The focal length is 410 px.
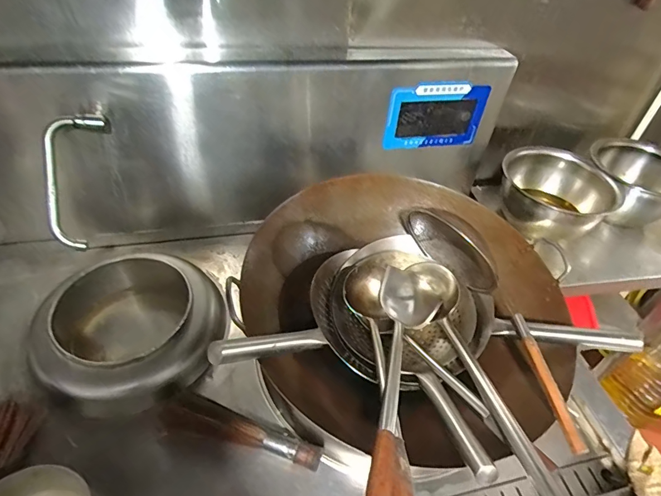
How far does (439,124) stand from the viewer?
1.04 m

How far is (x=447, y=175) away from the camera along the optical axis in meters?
1.23

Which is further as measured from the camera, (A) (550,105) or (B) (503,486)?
(A) (550,105)

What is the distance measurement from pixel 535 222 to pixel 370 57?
590mm

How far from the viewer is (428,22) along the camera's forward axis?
943 mm

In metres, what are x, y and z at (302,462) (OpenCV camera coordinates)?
(-0.046, 0.362, 0.698)

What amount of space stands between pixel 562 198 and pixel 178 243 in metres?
1.05

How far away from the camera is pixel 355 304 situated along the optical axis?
0.88 m

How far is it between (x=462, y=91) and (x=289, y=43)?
1.398 feet

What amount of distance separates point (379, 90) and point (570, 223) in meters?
0.57

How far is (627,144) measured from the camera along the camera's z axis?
1.21m

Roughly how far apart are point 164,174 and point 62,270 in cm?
36.1

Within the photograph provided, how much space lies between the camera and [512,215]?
113.8cm

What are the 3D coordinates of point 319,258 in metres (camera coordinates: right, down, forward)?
(-0.025, 0.024, 0.898)

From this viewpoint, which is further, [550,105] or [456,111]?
[550,105]

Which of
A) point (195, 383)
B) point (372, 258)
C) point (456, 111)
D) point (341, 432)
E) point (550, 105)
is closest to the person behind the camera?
point (341, 432)

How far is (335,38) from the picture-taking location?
87.9cm

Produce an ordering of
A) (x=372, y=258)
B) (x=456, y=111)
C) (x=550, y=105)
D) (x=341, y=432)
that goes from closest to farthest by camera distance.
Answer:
(x=341, y=432)
(x=372, y=258)
(x=456, y=111)
(x=550, y=105)

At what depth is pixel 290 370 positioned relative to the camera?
2.169 feet

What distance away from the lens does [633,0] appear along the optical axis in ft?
3.31

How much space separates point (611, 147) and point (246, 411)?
1.24 m

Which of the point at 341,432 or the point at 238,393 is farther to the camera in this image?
the point at 238,393

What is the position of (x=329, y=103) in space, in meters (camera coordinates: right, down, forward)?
(-0.002, -0.337, 0.970)
